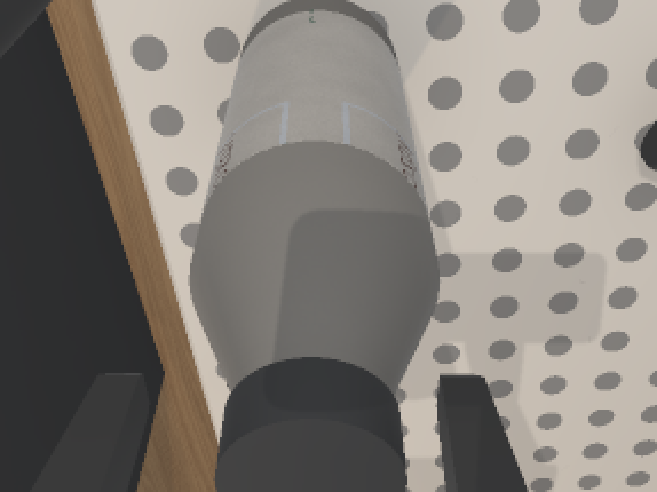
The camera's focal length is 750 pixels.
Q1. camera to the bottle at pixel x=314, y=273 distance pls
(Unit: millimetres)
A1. Approximately 130 millimetres.

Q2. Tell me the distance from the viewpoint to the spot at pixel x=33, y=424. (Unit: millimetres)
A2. The spot at pixel x=33, y=424 sits about 821 millimetres away.

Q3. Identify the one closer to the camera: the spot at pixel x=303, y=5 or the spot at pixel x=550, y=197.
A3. The spot at pixel x=303, y=5 is closer.

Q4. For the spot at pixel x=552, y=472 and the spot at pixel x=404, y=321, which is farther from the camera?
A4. The spot at pixel x=552, y=472 is further away.

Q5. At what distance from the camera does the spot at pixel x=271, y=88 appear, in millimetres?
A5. Estimated at 182 millimetres.

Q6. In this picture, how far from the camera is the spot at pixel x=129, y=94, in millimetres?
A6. Maybe 252 millimetres.

